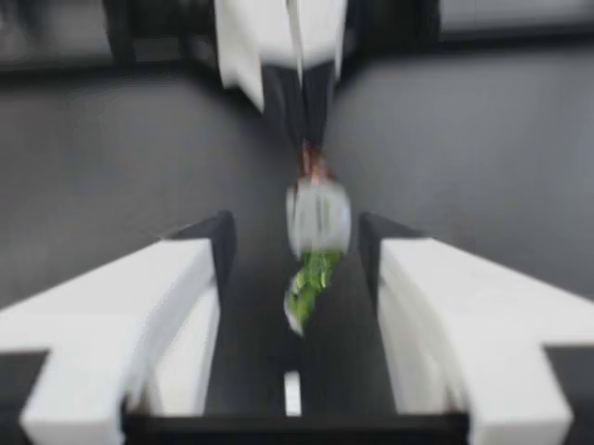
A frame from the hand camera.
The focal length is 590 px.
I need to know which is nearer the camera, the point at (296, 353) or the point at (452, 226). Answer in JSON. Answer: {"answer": "point at (296, 353)"}
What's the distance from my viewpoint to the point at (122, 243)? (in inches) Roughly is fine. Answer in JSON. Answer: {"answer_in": 18}
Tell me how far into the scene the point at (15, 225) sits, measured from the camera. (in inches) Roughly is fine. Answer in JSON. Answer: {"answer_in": 19}
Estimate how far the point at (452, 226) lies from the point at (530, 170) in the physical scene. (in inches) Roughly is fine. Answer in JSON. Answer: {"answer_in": 4}
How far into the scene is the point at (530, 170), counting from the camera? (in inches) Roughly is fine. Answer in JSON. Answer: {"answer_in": 19}
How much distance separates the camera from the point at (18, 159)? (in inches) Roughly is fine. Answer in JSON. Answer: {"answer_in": 21}
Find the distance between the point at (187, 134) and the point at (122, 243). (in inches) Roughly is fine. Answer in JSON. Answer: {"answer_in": 5}
